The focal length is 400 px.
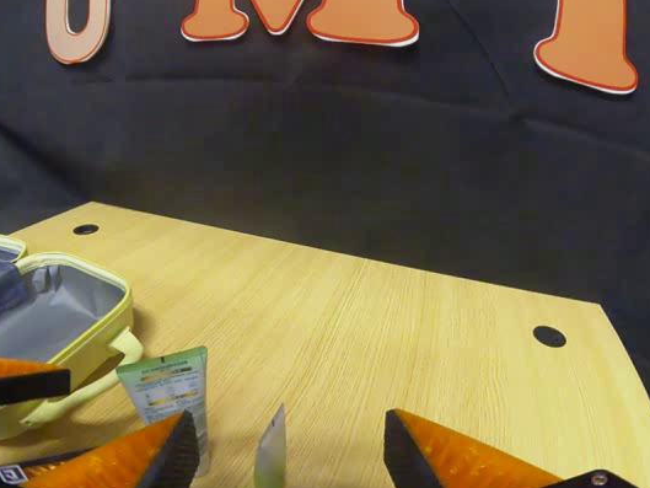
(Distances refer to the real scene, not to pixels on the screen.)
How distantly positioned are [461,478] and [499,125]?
47.1 cm

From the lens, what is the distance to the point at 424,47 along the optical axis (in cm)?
42.3

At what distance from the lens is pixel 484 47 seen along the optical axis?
0.399 m

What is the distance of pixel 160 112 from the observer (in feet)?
1.937

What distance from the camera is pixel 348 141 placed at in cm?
53.1

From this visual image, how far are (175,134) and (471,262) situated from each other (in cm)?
53.3

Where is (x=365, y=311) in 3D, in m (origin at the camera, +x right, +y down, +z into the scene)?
(0.053, 0.099, 0.502)

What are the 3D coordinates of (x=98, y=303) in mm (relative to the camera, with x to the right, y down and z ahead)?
(-274, 82, 420)

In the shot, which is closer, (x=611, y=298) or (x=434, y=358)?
(x=434, y=358)

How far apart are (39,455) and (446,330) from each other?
478 millimetres

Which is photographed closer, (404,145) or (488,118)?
(488,118)

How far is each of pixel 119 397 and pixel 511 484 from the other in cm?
35.8

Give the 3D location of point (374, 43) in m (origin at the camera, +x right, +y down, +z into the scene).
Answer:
(0.068, -0.287, 0.439)

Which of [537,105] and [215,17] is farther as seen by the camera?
[215,17]

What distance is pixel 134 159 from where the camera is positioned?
665 millimetres

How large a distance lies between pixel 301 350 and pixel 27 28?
92.6 cm

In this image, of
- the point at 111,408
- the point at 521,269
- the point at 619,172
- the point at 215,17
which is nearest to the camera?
the point at 111,408

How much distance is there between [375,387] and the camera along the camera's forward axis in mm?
377

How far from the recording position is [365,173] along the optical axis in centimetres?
55.2

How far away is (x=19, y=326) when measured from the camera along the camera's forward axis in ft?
1.184

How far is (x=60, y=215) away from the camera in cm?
72.2

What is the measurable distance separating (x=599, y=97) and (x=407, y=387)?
458 millimetres

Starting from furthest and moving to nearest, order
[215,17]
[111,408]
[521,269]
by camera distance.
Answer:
[521,269] > [215,17] > [111,408]
